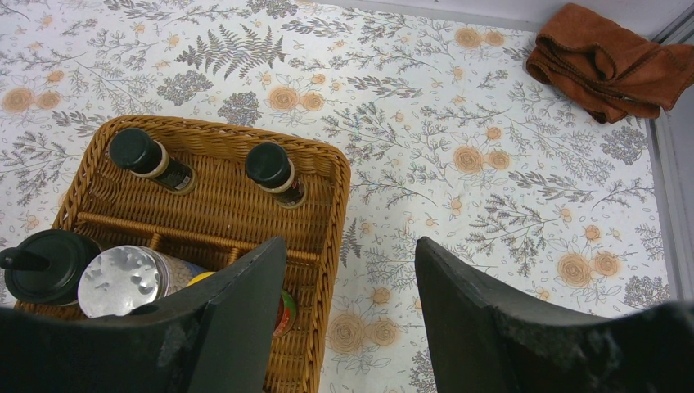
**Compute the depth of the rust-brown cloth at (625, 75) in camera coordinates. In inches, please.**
18.4 in

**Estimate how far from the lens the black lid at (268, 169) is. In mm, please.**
324 mm

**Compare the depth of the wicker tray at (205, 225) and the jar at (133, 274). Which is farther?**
The wicker tray

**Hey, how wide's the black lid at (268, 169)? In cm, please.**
4.0 cm

